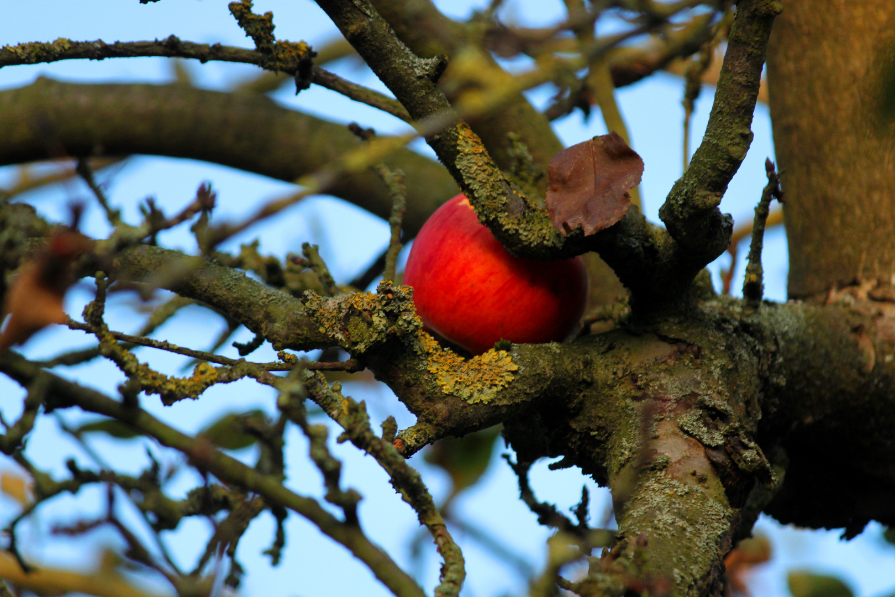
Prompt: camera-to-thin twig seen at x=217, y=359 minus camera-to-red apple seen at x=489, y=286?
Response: -0.074 m.

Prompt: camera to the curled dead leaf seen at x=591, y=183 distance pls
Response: 0.392 m.

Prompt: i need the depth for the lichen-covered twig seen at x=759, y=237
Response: 0.424 m.

